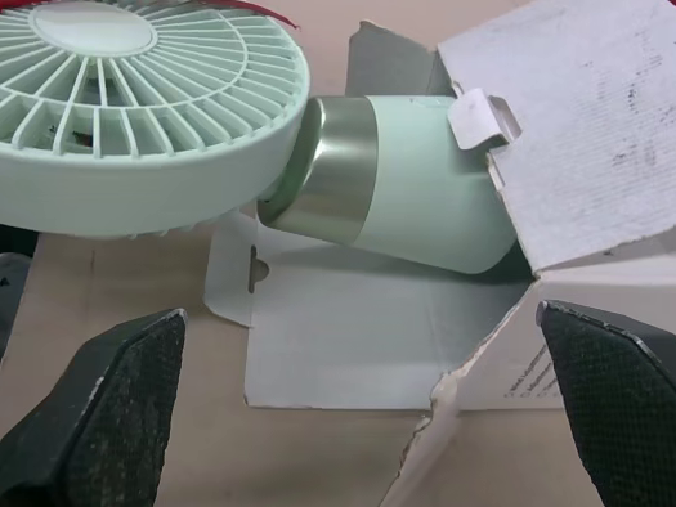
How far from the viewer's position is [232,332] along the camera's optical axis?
21.9 cm

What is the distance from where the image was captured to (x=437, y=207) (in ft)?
0.610

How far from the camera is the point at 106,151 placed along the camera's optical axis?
0.122 m

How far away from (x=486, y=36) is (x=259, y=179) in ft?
0.403

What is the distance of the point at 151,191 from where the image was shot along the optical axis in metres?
0.125

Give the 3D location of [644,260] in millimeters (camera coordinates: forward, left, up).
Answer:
(137, -82, -2)

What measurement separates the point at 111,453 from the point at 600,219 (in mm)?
128

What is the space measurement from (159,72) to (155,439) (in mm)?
115

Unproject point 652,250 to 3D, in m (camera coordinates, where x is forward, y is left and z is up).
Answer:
(0.139, -0.086, 0.001)

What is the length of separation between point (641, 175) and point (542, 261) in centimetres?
3.9

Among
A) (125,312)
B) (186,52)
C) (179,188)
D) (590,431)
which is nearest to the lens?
(590,431)

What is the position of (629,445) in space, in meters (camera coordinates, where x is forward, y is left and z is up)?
(0.073, -0.043, -0.028)

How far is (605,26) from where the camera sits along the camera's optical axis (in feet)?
0.605

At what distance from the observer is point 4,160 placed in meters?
0.111

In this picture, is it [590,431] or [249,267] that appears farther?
[249,267]

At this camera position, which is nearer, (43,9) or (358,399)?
(43,9)

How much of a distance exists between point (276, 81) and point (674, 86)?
121mm

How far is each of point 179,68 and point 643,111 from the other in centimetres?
14.1

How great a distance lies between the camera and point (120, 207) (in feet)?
0.409

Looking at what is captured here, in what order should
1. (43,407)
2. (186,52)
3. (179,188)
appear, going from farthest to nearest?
(186,52) > (179,188) > (43,407)

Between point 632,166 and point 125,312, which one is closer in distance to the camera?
point 632,166

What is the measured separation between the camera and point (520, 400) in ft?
0.634

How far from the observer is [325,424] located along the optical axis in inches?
7.71
